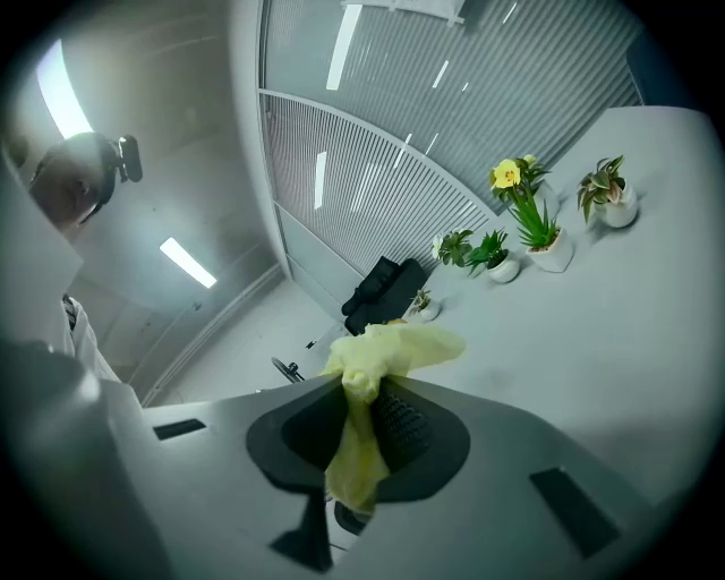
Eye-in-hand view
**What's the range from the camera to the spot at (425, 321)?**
49.1 cm.

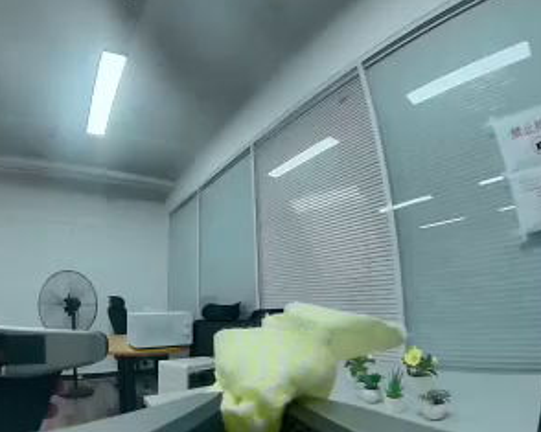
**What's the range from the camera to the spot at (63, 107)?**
250.3 cm.

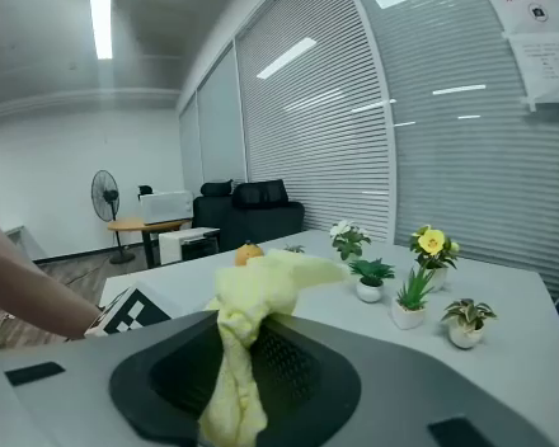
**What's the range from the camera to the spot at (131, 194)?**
258.2 cm.

